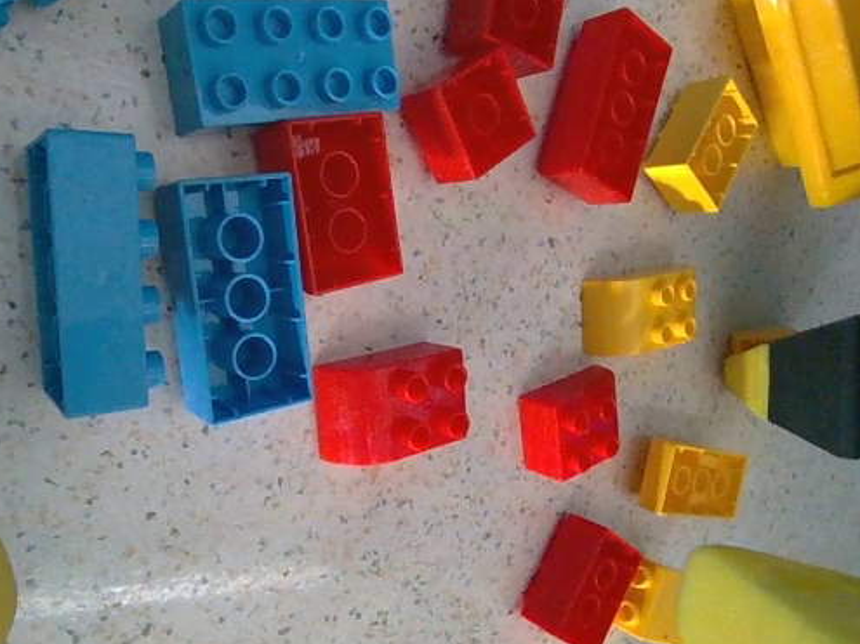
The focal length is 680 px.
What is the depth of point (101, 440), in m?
0.19
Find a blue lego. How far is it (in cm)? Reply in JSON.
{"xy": [87, 177], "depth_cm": 14.7}
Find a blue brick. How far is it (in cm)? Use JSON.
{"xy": [270, 59], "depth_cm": 17.9}
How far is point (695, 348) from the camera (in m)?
0.33
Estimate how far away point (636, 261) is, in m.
0.30
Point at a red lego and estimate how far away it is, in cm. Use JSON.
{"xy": [605, 105], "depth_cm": 24.4}
